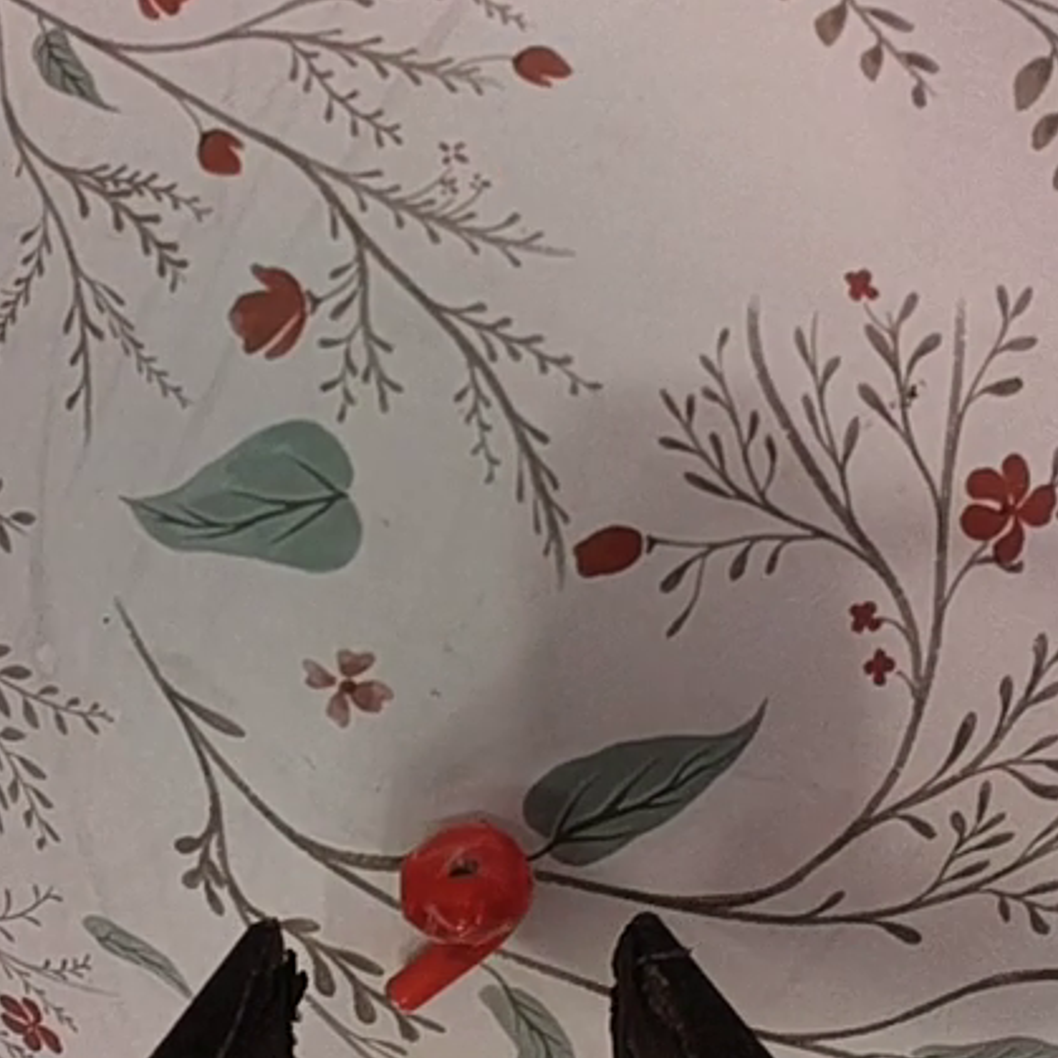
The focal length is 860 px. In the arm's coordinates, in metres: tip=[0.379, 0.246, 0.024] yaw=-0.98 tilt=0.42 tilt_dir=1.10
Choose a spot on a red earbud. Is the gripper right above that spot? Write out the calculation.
Red earbud: pixel (468, 879)
Going straight down, the gripper lands at: (465, 921)
Offset right in the image ≈ 0.000 m
Offset up in the image ≈ 0.006 m
Image right, in the arm's axes = (cos(yaw), sin(yaw)) = (cos(-0.98), sin(-0.98)) = (0.557, -0.830)
Image up, in the arm's axes = (-sin(yaw), cos(yaw)) = (0.830, 0.557)
Move = offset right · image right + offset up · image up = 0.000 · (0.557, -0.830) + 0.006 · (0.830, 0.557) = (0.005, 0.003) m
New position = tip + move = (0.379, 0.246) + (0.005, 0.003) = (0.384, 0.249) m
Distance to move = √(0.005² + 0.003²) = 0.006 m
Lined up (within 0.02 m)? 0.006 < 0.02, so yes
